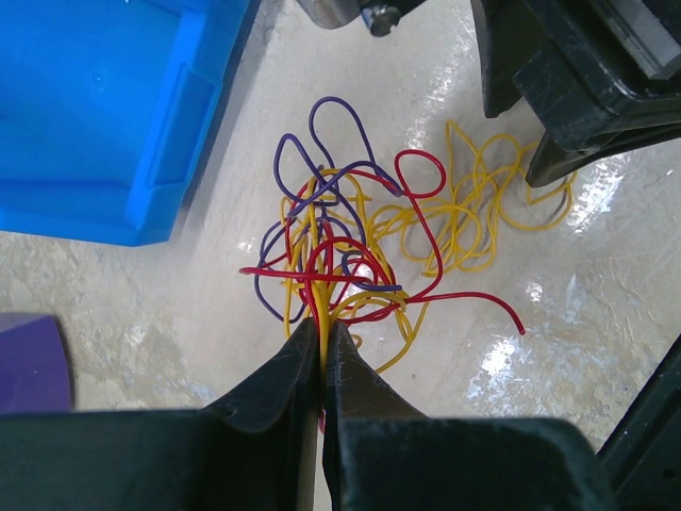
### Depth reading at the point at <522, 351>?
about 25.0 cm

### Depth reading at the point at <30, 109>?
about 32.6 cm

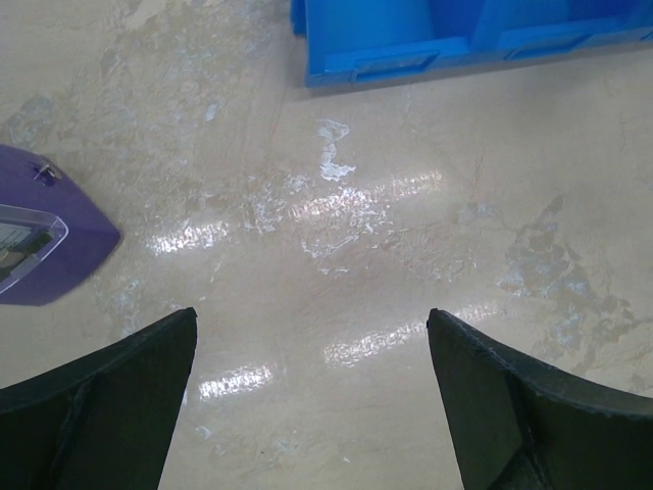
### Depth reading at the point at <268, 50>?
about 36.7 cm

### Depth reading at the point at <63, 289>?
about 33.3 cm

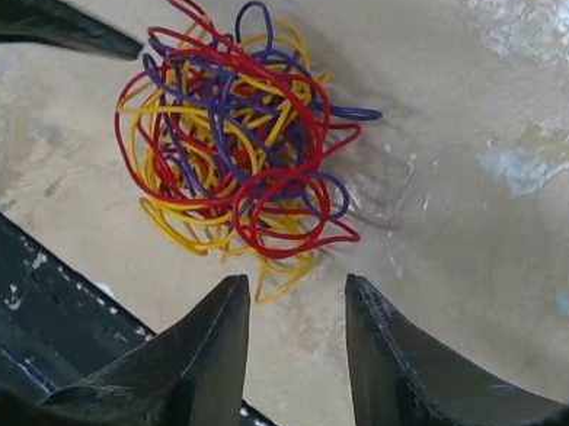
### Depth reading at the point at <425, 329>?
about 21.2 cm

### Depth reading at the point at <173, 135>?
about 20.2 cm

